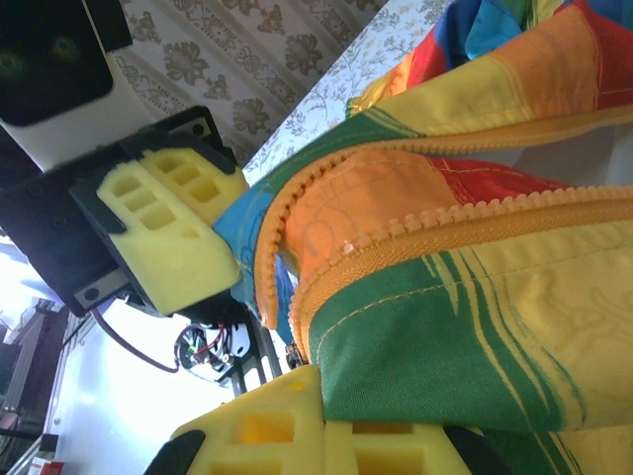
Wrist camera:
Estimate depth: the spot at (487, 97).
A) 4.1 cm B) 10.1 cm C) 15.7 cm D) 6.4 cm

B

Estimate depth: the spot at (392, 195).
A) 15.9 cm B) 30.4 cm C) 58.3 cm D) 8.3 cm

D

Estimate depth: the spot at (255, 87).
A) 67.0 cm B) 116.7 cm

A

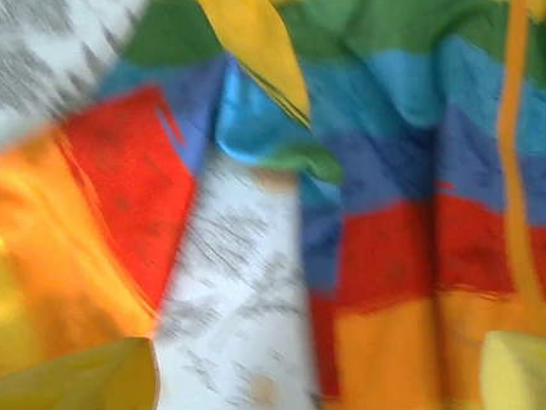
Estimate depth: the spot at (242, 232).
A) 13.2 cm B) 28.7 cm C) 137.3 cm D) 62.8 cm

B

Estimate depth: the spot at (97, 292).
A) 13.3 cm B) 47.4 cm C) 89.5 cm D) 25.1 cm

D

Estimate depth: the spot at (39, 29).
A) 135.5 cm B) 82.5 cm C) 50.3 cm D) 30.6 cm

D

